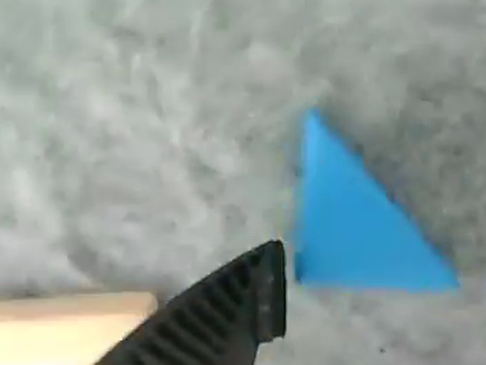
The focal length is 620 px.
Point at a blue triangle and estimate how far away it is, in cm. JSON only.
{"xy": [353, 222], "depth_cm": 13.3}
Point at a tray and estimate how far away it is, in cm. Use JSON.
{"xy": [30, 320], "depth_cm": 13.6}
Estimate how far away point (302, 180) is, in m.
0.13
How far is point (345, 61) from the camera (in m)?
0.13
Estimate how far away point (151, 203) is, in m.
0.14
